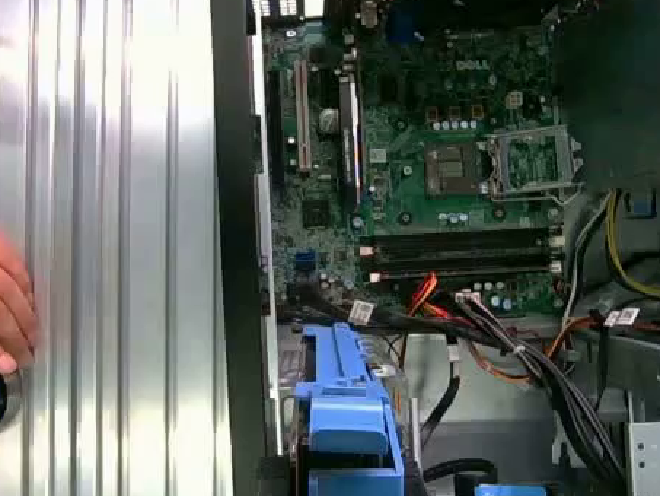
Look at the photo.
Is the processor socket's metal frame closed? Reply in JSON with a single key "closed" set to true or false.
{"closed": false}
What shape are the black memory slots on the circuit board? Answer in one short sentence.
They are long, narrow, straight bars.
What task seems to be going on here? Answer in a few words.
Working on an opened desktop computer
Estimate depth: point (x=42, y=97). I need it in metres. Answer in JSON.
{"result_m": 0.47}
